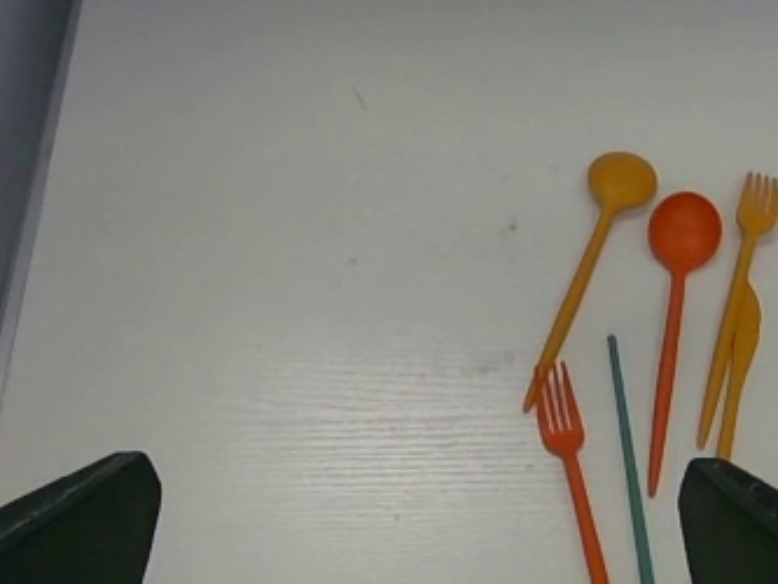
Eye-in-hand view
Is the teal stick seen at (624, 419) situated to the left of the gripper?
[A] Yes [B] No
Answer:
[B]
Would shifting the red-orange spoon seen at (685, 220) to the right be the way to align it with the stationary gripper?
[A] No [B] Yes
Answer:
[A]
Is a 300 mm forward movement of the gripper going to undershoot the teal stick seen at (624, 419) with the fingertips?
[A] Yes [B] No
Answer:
[B]
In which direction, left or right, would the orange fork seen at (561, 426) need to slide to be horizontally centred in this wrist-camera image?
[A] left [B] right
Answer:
[A]
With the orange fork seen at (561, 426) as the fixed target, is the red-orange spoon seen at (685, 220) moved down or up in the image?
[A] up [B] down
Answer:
[B]
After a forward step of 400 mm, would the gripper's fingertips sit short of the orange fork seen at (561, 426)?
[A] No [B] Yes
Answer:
[A]
